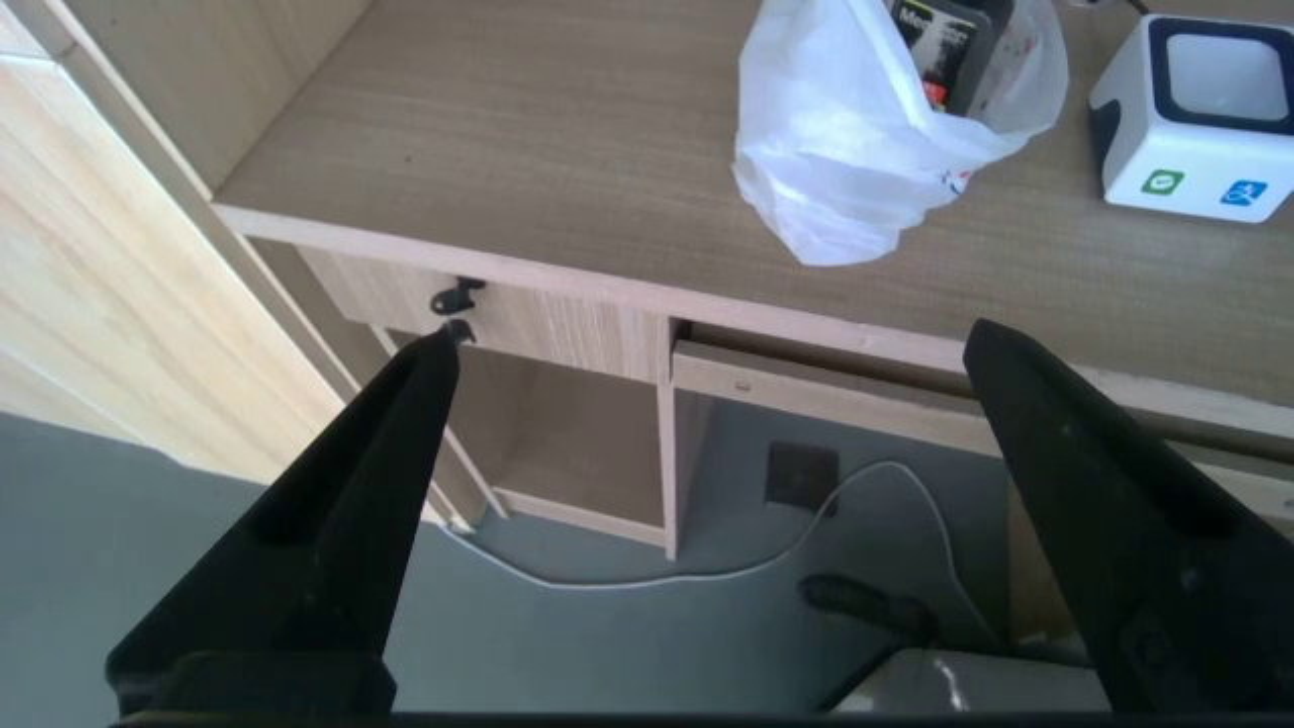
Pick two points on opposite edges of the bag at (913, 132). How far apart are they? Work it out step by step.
Actual span ≈ 16.3 cm
Endpoints: (738, 132), (1038, 132)
Span in the image = 1038 − 738 = 300 px
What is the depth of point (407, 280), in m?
0.473
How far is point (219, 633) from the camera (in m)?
0.071
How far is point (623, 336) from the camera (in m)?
0.470
